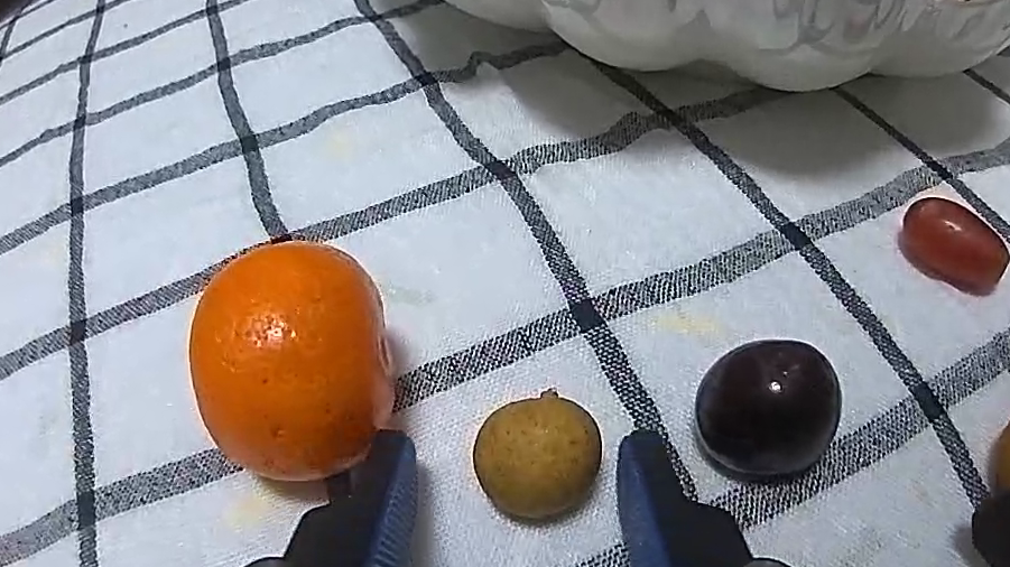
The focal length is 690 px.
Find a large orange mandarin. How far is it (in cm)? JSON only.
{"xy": [288, 360], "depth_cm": 10.9}
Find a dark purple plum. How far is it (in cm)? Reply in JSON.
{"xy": [768, 410], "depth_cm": 11.4}
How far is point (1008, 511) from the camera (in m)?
0.093
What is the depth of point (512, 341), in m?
0.151
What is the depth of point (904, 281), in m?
0.152
